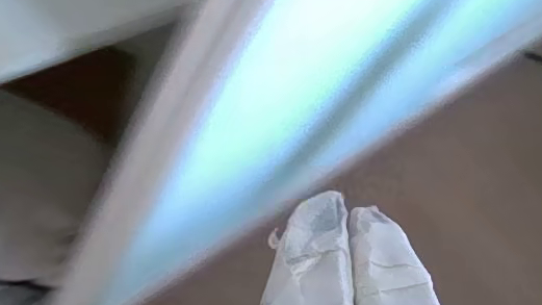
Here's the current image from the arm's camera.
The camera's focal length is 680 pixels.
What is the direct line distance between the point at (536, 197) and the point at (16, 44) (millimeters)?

approximately 1317 millimeters

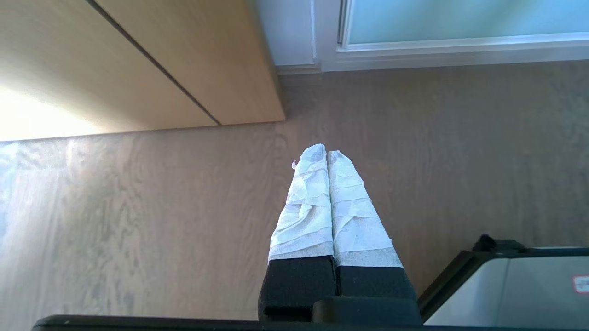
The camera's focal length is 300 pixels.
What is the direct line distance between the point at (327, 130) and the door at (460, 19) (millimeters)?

approximately 343 millimeters

